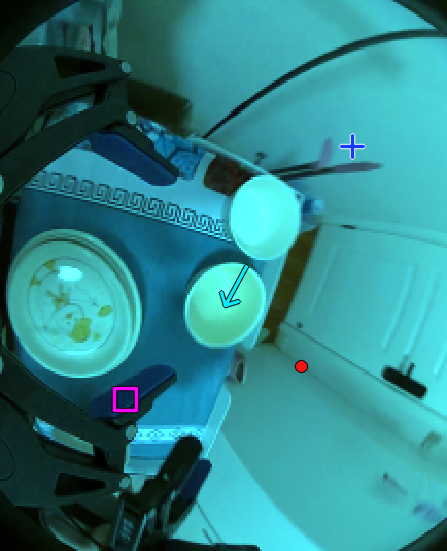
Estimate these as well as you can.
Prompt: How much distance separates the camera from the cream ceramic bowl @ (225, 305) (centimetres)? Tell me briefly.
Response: Somewhere near 31.8 cm.

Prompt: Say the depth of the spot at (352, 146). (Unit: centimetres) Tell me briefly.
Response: Approximately 51.8 cm.

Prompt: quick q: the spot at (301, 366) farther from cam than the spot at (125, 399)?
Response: yep

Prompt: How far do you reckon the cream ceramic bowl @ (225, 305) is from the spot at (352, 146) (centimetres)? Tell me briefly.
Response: ~65.0 cm

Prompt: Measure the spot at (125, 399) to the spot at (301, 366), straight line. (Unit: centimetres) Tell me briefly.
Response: About 130.2 cm, straight-line.

